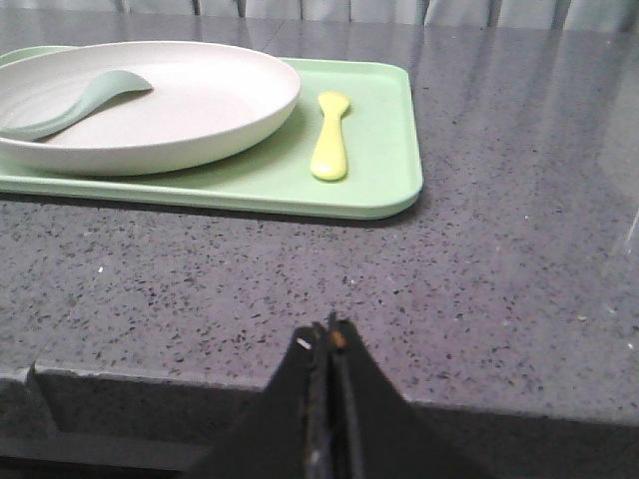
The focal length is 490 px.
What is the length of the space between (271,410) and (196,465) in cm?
1.6

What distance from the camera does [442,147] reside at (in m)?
0.34

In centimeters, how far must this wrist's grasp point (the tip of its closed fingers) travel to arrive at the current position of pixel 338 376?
2.8

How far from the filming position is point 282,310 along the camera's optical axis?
20.3 centimetres

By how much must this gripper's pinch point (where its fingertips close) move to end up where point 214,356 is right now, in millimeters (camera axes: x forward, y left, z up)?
(66, 41, -16)

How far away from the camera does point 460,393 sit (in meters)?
0.17

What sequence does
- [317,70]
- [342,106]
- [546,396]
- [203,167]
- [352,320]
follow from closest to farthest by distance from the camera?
[546,396] < [352,320] < [203,167] < [342,106] < [317,70]

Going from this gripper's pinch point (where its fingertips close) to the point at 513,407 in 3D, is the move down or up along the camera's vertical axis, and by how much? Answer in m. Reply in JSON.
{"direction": "down", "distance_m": 0.029}

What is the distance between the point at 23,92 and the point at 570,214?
380mm

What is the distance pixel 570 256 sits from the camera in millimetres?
238

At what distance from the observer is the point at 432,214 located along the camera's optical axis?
269 mm

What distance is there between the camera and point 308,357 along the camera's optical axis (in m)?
0.10

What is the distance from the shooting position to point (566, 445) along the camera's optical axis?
169 mm

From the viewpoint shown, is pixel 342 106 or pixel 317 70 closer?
pixel 342 106

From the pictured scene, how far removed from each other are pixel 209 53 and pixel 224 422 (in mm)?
347

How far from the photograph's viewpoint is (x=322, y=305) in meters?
0.21

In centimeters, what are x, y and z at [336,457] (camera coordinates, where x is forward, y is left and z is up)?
(9.2, -0.4, -4.2)

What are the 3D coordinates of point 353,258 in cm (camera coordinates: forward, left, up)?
(23.3, -1.8, -1.5)

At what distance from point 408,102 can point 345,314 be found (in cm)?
23.7

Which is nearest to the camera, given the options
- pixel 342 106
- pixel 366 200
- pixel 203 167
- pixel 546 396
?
pixel 546 396

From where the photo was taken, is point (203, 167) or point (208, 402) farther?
point (203, 167)

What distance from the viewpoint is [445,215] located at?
0.880ft

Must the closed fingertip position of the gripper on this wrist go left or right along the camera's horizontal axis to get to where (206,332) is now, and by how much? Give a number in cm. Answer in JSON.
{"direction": "left", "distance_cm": 4.6}

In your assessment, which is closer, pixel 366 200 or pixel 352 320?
pixel 352 320

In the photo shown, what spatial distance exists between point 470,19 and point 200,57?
0.42m

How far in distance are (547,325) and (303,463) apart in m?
0.17

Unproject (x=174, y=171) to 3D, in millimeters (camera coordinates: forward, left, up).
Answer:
(296, 85, 34)
